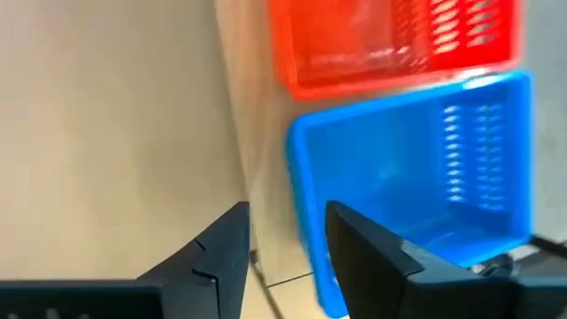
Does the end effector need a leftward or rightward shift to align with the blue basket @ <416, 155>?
Pretty sure it's right.
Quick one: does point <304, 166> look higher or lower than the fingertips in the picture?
In the picture, point <304, 166> appears higher than the fingertips.
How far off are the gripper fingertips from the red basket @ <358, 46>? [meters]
That's about 0.188 meters.
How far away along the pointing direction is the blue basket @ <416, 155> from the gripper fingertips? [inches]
I'd say 6.6 inches.
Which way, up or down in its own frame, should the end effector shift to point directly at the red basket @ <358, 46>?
Move up.
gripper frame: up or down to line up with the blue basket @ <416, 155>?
You'd move down.
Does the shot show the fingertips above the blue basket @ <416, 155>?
No.
